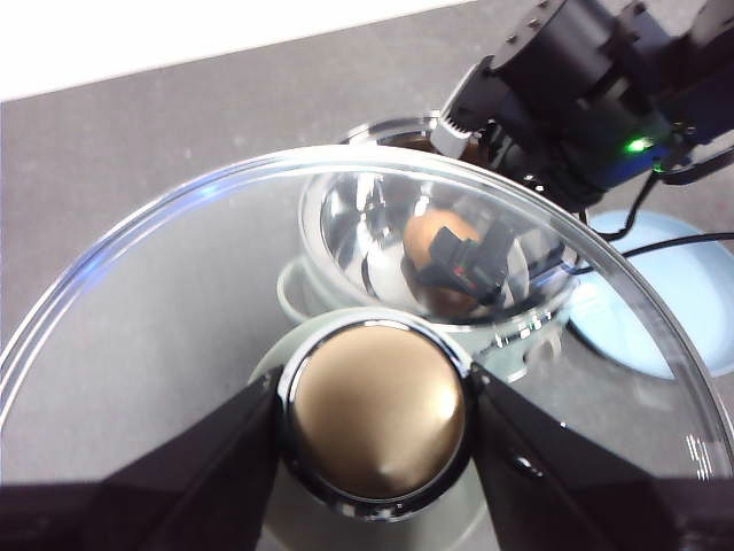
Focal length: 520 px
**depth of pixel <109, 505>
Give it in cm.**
6.1 cm.

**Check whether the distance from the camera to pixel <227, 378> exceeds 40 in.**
Nope.

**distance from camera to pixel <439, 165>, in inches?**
8.4 in.

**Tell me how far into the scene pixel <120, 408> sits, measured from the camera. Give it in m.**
0.469 m.

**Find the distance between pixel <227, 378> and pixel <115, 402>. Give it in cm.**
9.9 cm.

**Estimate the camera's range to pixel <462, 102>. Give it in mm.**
328 mm.

